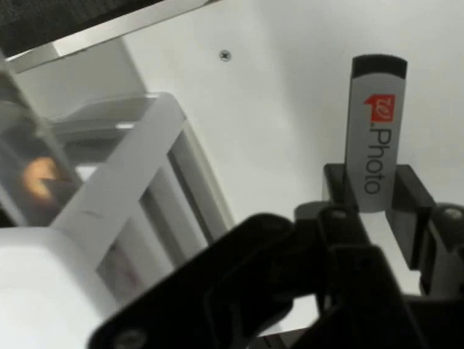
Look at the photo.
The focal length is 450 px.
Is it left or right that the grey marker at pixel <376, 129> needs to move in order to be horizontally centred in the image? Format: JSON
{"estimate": "left"}
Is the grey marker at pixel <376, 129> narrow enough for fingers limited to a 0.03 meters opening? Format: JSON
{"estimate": true}
